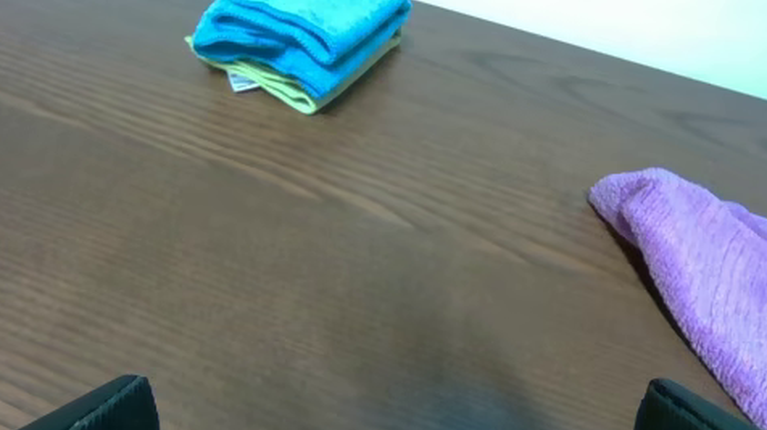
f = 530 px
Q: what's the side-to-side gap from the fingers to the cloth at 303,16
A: 6.0 centimetres left
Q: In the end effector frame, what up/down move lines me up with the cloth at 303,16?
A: 4.0 centimetres up
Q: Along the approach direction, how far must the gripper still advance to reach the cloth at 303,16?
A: 30.5 centimetres
